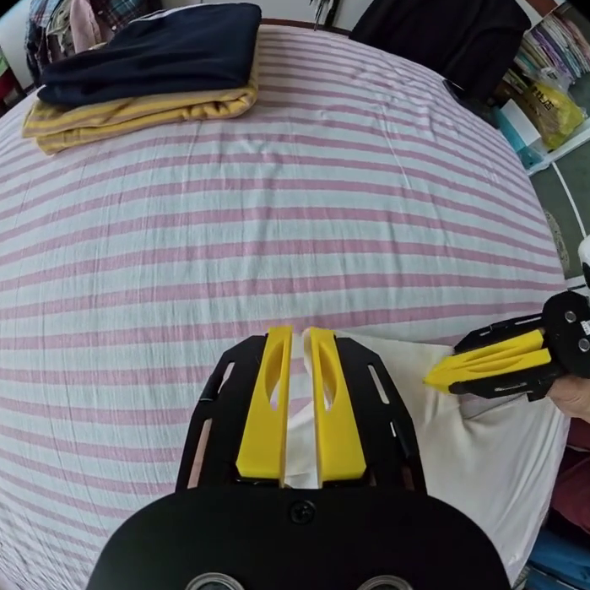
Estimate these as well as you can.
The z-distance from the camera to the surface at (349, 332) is 239 millimetres.
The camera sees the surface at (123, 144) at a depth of 238 millimetres.
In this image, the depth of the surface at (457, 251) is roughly 290 millimetres.
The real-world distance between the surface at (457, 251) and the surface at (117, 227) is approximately 429 millimetres.
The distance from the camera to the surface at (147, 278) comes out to 214 millimetres.
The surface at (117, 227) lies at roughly 218 millimetres from the camera.
